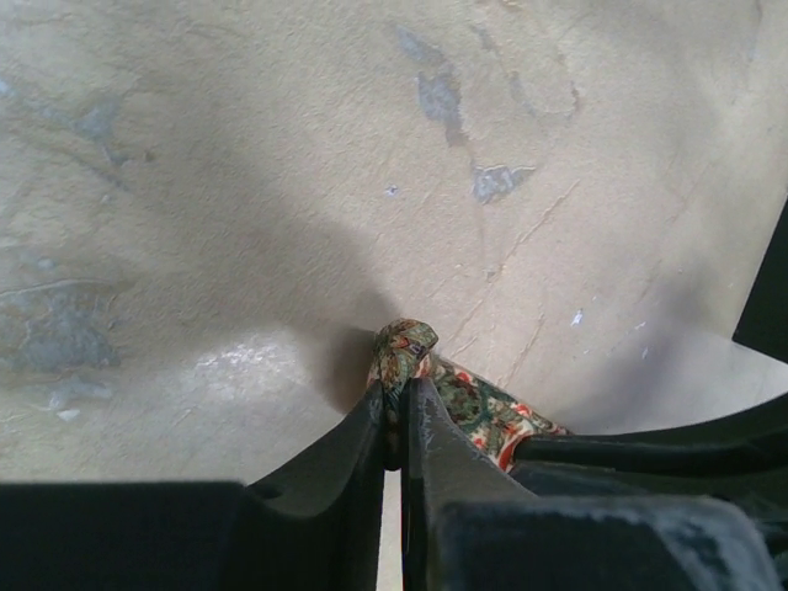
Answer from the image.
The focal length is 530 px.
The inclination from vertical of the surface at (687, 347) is 90 deg.
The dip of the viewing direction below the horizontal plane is 53 deg.
